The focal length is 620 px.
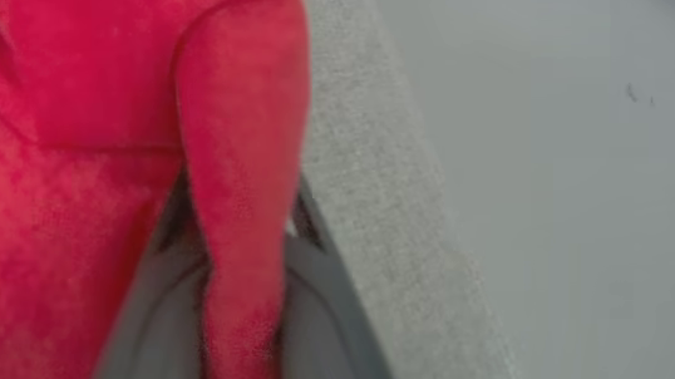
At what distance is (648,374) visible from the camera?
0.685m

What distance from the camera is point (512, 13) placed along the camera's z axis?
79.4cm

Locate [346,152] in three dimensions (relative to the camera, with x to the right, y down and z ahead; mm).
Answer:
(2, -11, 188)

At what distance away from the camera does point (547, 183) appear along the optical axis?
705 mm

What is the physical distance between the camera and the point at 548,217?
2.265 ft

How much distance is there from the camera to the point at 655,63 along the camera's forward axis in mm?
807

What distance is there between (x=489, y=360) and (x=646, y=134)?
2.249ft

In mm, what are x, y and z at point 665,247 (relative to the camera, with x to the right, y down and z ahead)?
(352, 60, 742)

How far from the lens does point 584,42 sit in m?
0.818

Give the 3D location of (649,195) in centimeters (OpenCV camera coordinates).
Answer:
(34.5, 0.3, 75.7)

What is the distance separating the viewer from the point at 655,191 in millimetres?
760

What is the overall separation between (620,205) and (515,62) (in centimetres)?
19.6

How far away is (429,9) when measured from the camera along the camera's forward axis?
75.3 centimetres

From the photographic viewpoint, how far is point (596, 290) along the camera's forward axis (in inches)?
27.09
